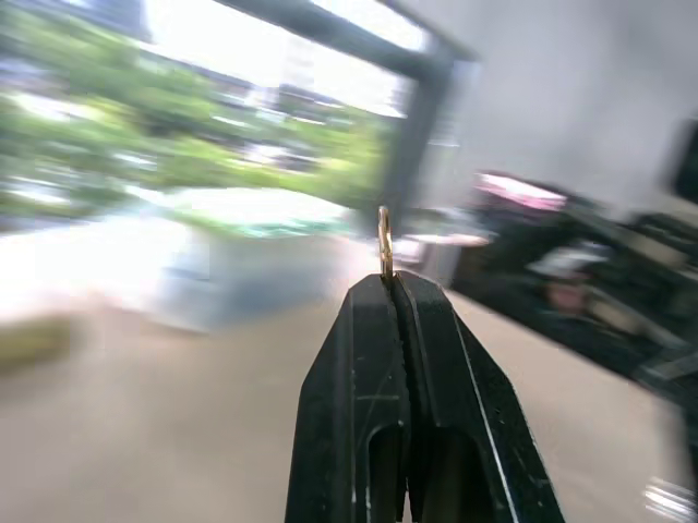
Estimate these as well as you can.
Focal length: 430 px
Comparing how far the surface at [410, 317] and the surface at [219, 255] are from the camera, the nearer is the surface at [410, 317].
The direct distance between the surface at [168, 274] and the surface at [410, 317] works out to 40.3 centimetres.
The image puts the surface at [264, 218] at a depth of 50.9 centimetres.
